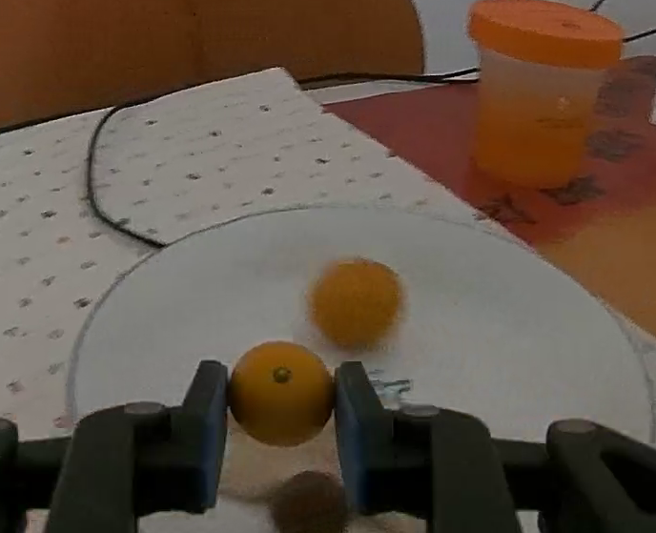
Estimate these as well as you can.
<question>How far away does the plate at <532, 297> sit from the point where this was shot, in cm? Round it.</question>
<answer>Close to 30 centimetres.</answer>
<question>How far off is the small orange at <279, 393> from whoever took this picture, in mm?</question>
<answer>It's 140 millimetres away.</answer>
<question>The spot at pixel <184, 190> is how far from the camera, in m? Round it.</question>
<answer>I'd say 0.41 metres.</answer>
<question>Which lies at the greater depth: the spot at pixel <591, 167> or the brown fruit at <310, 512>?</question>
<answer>The spot at pixel <591, 167>, it's more distant.</answer>
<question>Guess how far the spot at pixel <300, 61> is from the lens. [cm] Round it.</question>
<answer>Roughly 75 centimetres.</answer>
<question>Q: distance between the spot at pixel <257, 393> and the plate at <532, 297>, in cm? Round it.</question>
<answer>Just about 19 centimetres.</answer>
